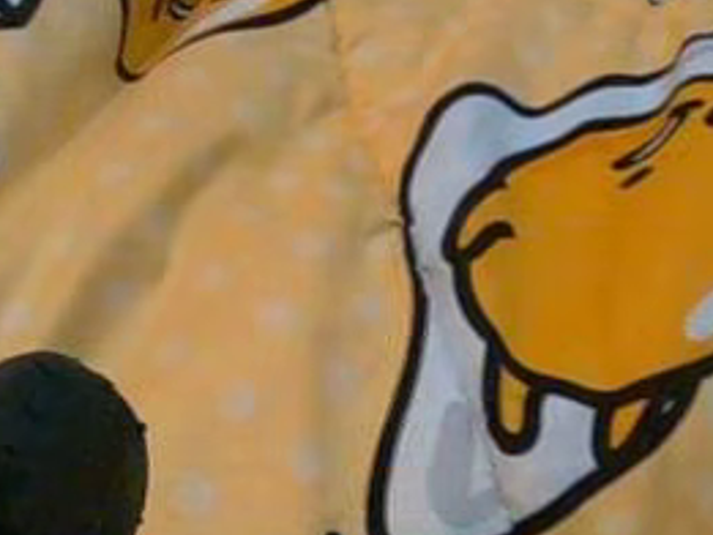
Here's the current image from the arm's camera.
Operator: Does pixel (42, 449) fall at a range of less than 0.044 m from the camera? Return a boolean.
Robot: False
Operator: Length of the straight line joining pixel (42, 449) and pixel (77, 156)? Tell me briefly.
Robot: Approximately 0.27 m.
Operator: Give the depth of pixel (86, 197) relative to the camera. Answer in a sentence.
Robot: It's roughly 0.33 m from the lens.
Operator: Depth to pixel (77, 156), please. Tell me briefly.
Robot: 0.35 m from the camera.
